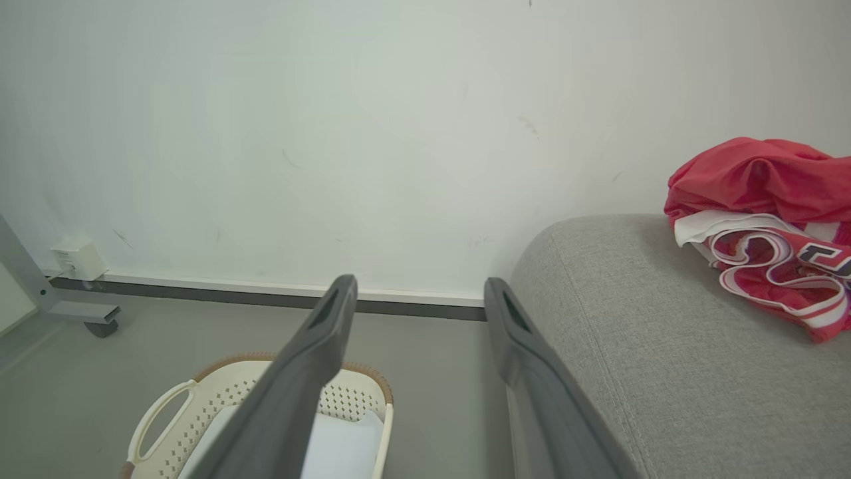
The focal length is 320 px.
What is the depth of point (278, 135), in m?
0.577
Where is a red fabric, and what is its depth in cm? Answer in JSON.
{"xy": [775, 177], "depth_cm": 22.7}
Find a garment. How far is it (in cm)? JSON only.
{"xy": [758, 207], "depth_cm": 24.9}
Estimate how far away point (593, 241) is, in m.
0.386
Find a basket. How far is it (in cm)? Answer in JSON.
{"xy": [220, 386], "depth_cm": 48.4}
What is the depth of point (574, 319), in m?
0.315
